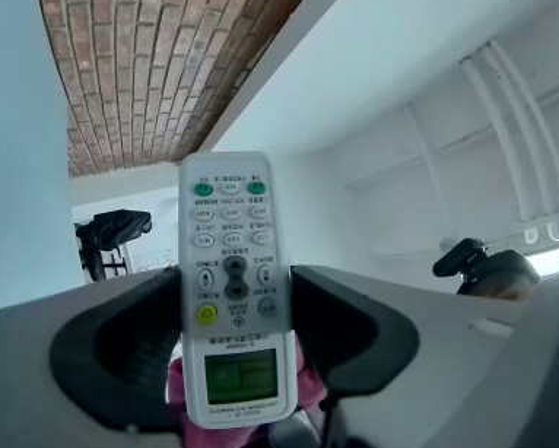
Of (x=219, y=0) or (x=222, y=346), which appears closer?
(x=222, y=346)

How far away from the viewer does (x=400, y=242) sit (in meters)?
2.596

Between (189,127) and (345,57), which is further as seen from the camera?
(189,127)

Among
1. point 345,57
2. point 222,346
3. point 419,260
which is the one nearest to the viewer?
point 222,346

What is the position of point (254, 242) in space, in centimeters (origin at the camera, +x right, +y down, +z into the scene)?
(-1.0, 0.8, 9.3)

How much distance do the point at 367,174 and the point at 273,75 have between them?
7.079ft

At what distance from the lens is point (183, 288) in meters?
0.085

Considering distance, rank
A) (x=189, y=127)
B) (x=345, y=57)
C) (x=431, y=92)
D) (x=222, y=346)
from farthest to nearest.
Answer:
(x=431, y=92) → (x=189, y=127) → (x=345, y=57) → (x=222, y=346)

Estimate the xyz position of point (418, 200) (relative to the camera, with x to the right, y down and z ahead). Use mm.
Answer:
(1479, -178, 2258)

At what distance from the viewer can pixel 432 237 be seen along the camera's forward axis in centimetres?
227.0

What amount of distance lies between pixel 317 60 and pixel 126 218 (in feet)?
7.954

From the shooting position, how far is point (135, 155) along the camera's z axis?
3.631 ft

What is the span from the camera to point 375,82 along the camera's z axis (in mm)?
1016

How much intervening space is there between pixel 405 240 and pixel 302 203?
1.299 m

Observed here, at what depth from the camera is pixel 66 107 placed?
1.424 ft

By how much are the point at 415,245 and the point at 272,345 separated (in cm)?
283.2

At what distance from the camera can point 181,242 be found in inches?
3.39

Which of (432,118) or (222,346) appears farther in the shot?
(432,118)

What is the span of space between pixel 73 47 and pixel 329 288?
734mm

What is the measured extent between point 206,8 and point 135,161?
1.143 meters

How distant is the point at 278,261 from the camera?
9.6 centimetres

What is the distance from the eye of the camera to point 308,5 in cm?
41.9

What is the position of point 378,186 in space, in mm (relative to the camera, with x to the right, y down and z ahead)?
(1170, -398, 2541)
